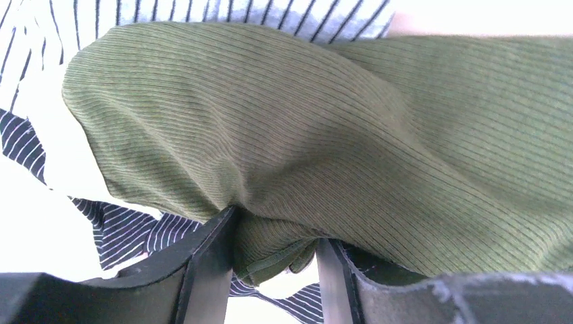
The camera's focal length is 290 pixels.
The point at <542, 91> has a depth from the camera of 4.0 inches.
The point at <540, 88> has a depth from the camera of 4.0 inches.
The point at <214, 266> has a depth from the camera of 4.0 inches.
The point at <356, 84> has a depth from the camera of 4.2 inches.
The point at <137, 22> has a depth from the camera of 5.3 inches.
